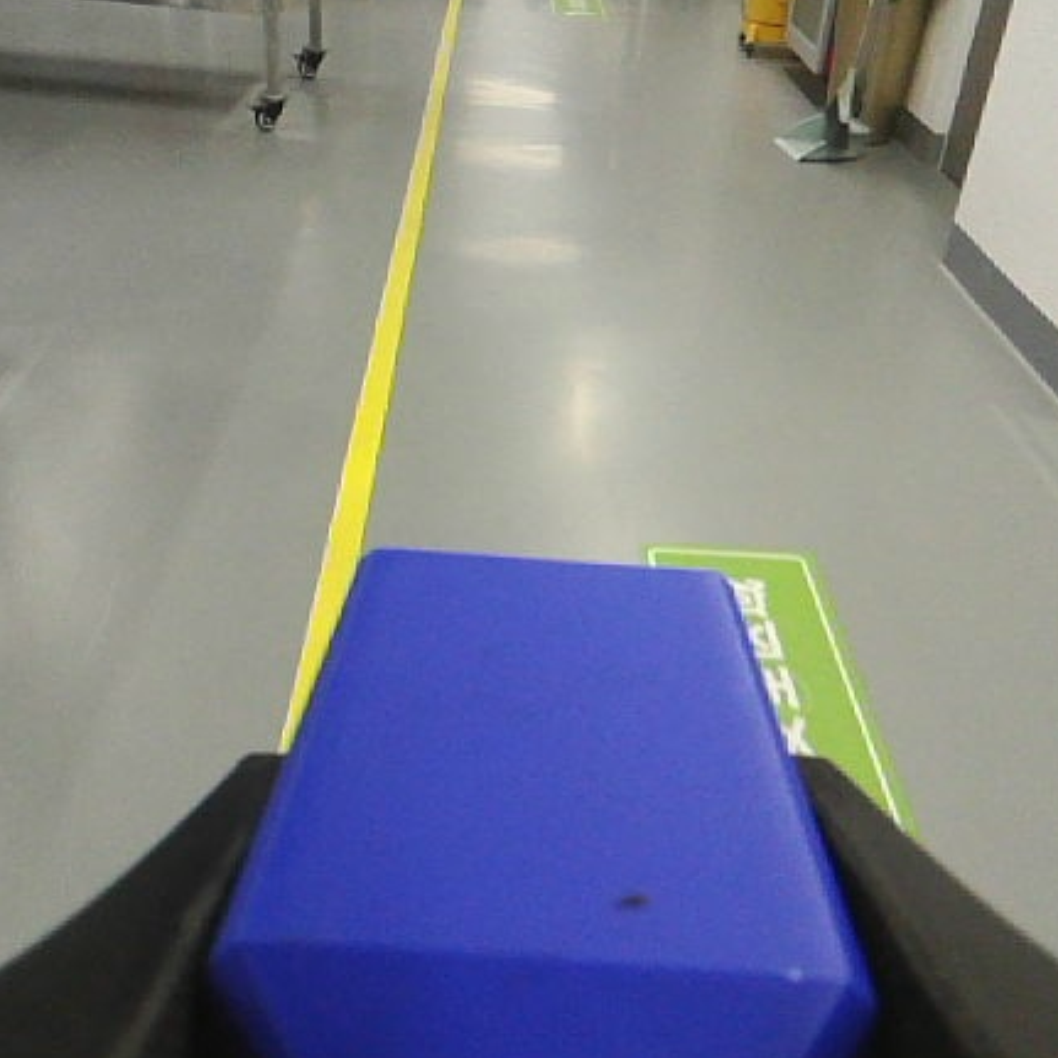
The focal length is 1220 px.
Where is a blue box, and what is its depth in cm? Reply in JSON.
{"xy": [538, 931], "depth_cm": 8.8}
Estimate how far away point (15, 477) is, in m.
2.005
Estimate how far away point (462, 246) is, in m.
3.102
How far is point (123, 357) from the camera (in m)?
2.407
